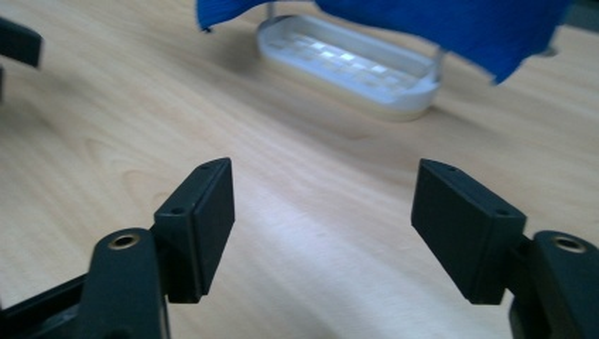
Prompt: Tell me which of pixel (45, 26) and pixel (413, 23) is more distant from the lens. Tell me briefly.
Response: Of pixel (45, 26) and pixel (413, 23), the more distant from the viewpoint is pixel (45, 26).

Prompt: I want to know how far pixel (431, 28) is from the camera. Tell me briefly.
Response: The estimated depth of pixel (431, 28) from the camera is 199 millimeters.

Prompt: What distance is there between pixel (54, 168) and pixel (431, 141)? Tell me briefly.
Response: As the crow flies, pixel (54, 168) to pixel (431, 141) is 259 millimeters.

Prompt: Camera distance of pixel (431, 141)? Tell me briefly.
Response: The distance from the camera to pixel (431, 141) is 228 millimeters.

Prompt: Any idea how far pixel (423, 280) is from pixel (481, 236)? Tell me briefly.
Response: The estimated distance from pixel (481, 236) to pixel (423, 280) is 100 millimeters.

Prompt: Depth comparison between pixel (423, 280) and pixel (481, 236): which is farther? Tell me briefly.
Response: Of the pair pixel (423, 280) and pixel (481, 236), the one farther out is pixel (423, 280).

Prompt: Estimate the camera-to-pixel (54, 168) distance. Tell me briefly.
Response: The estimated depth of pixel (54, 168) from the camera is 197 millimeters.

